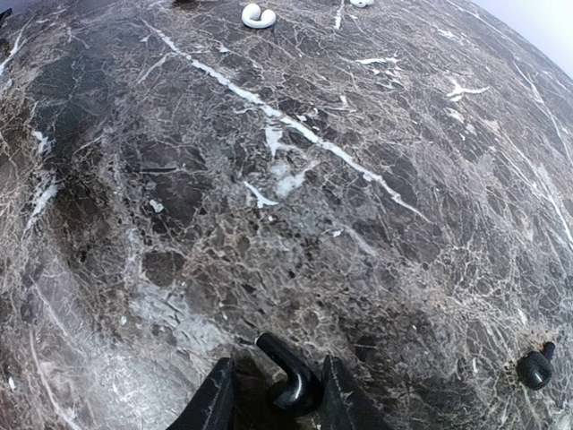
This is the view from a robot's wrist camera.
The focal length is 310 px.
Calculate the distance from the spot at pixel (414, 227) to the spot at pixel (414, 69).
Options: 117.1 centimeters | 29.0 centimeters | 14.4 centimeters | 58.2 centimeters
=> 14.4 centimeters
The spot at pixel (414, 69) vs the spot at pixel (500, 239): is the first one farther from the camera?
Options: No | Yes
=> Yes
Estimate the distance between the camera and the spot at pixel (72, 313).
Options: 19.7 centimeters | 75.6 centimeters | 10.0 centimeters | 38.6 centimeters
=> 10.0 centimeters
